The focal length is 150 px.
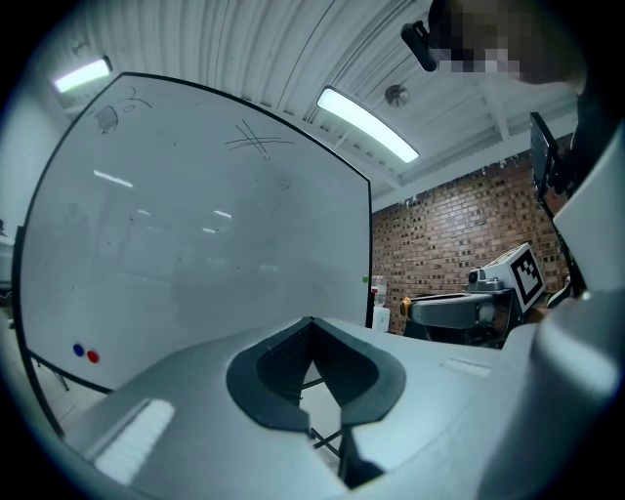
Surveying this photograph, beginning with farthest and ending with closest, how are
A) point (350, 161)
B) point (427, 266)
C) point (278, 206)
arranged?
point (350, 161)
point (427, 266)
point (278, 206)

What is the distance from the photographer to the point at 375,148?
1726mm

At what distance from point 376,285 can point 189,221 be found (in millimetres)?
2186

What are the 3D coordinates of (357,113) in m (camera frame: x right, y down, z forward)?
(0.369, -1.118, 0.944)

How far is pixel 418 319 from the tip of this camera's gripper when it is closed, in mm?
120

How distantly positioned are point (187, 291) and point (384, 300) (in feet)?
7.282

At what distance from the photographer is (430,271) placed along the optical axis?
5.124 feet

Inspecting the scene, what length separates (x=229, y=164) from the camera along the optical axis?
32.4cm

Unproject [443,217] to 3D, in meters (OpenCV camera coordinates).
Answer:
(1.647, -0.395, 1.490)

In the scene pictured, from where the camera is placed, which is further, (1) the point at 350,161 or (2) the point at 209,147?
(1) the point at 350,161

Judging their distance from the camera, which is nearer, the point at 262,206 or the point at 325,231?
the point at 262,206

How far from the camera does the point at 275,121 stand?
417 millimetres

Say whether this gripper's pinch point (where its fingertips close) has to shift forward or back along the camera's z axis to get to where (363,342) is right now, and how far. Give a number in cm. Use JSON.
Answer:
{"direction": "back", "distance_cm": 5.1}

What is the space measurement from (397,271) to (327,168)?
6.495ft

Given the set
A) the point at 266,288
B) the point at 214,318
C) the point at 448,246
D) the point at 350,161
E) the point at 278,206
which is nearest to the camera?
the point at 214,318

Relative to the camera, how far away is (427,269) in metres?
1.604

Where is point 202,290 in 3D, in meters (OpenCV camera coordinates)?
(-0.237, 0.090, 0.268)

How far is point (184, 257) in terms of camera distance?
25.2 cm

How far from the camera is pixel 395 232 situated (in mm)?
2150

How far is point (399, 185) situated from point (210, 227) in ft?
8.787

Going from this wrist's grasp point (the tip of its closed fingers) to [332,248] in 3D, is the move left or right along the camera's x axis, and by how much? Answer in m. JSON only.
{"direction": "right", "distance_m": 0.059}

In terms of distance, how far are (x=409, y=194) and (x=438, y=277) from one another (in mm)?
1301

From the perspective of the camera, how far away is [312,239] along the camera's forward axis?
0.461 meters

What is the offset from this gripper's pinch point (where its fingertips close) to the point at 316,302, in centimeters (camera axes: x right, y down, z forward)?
(0.3, 11.5, 33.4)

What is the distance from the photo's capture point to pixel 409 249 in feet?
6.170

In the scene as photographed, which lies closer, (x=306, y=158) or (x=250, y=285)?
(x=250, y=285)

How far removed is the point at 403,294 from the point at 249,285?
6.975ft
